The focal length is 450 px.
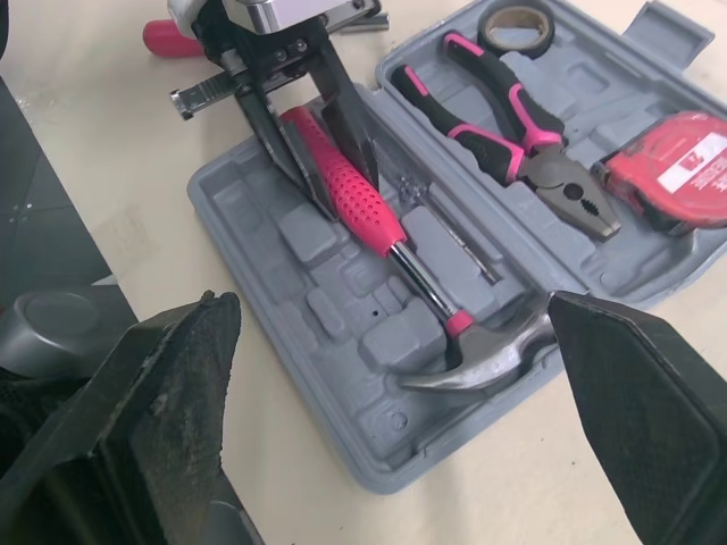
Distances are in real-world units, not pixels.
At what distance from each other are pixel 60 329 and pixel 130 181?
0.160 metres

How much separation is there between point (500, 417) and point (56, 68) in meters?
0.400

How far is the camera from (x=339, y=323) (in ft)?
0.692

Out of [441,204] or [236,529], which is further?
[441,204]

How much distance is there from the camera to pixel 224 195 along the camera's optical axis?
25.6 centimetres

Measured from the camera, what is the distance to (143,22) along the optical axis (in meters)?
0.349

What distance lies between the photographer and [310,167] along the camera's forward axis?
0.215 meters

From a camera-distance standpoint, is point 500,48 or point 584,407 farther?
point 500,48

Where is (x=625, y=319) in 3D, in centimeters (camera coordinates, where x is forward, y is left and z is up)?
(7.3, -4.3, -0.7)

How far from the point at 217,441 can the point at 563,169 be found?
0.203 meters

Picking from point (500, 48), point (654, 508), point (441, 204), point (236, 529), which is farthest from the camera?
point (500, 48)

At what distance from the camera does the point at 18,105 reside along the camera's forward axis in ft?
1.089

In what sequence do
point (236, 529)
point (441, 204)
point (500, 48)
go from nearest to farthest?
point (236, 529) < point (441, 204) < point (500, 48)

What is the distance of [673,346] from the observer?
66 mm

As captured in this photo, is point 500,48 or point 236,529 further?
point 500,48

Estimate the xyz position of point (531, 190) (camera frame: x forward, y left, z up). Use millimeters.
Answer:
(225, -83, 43)

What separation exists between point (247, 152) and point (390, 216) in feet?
0.304

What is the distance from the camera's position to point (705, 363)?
6.3 cm

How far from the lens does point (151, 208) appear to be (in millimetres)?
271

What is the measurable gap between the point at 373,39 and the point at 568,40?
0.124 m

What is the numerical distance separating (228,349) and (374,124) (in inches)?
7.50

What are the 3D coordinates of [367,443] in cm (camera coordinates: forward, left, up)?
(19.0, -0.1, -7.1)

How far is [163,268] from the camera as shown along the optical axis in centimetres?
25.2
